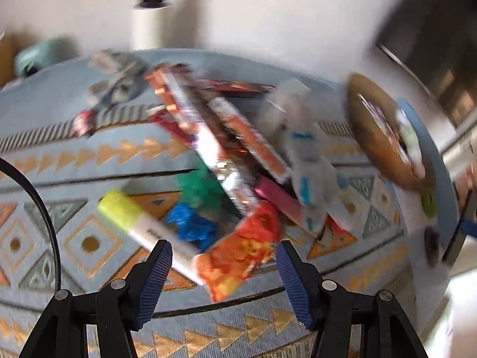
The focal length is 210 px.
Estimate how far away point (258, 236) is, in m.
0.155
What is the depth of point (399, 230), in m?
0.246
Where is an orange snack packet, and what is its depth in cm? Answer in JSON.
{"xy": [233, 258], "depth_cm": 14.3}
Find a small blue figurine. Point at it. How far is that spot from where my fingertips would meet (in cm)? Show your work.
Where the fingertips would meet: pixel (223, 245), depth ≈ 13.1 cm
Small blue figurine: pixel (195, 228), depth ≈ 16.6 cm
Ahead = object depth - fingertip depth = 16.6 - 13.1 = 3.5 cm
Right of the fingertips ≈ -2.3 cm
Down from the fingertips ≈ -0.5 cm
Distance = √(ahead² + right² + down²) = √(3.5² + (-2.3)² + (-0.5)²) = 4.2 cm
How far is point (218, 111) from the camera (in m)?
0.177
